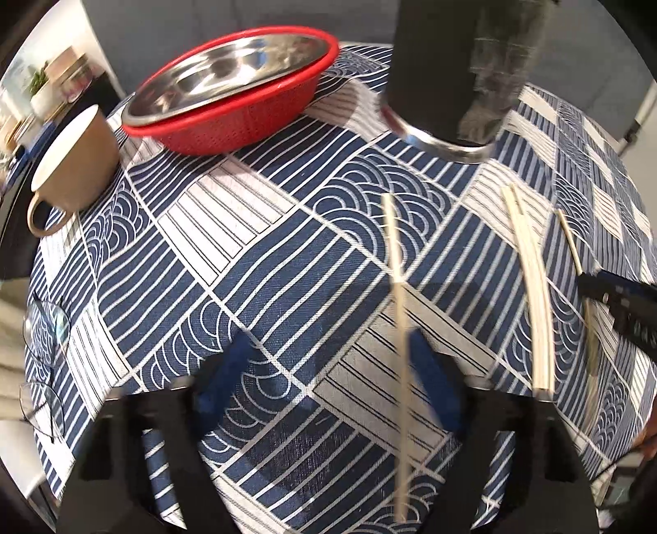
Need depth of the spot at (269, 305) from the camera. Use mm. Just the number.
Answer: 128
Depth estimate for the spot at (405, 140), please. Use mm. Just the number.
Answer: 171
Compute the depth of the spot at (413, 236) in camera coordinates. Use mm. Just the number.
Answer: 142
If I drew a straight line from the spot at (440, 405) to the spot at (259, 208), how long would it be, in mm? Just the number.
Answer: 141
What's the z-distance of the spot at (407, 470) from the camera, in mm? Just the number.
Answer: 95
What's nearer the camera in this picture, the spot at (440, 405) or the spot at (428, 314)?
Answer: spot at (440, 405)
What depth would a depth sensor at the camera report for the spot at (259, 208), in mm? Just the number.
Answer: 150
